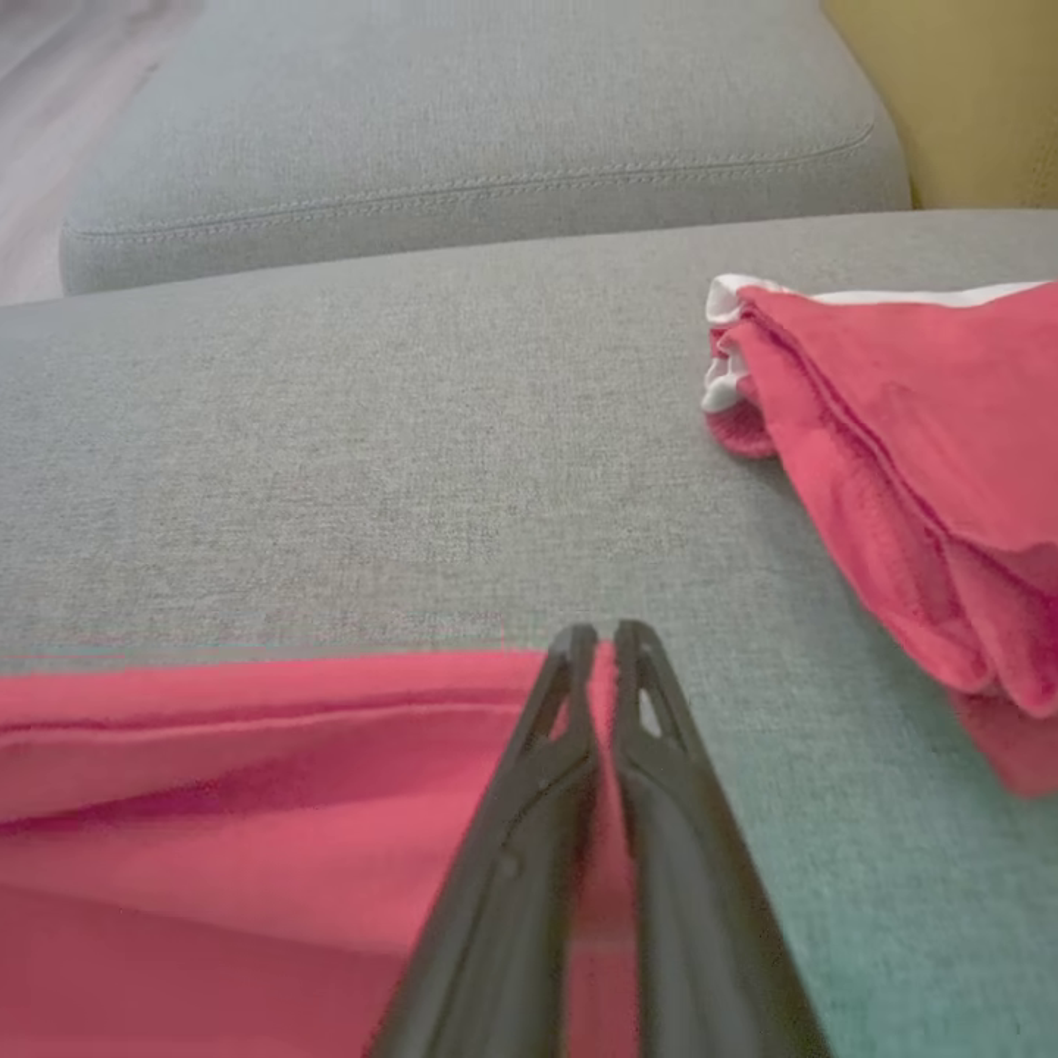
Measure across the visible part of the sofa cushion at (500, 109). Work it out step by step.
Physical span ~ 49.0 cm
Edge pixels: (97, 151), (860, 73)
Span in pixels = sqrt((860 - 97)**2 + (151 - 73)**2) = 767 px
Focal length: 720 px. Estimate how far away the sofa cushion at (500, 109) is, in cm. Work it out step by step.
Distance = focal length * physical span / span in pixels = 720 * 49.0 / 767 = 46.0 cm
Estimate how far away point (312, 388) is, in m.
0.235
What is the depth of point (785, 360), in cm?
17.2
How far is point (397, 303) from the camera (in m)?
0.273
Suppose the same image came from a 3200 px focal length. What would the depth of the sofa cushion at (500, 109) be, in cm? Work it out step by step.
Distance = focal length * physical span / span in pixels = 3200 * 49.0 / 767 = 204.4 cm
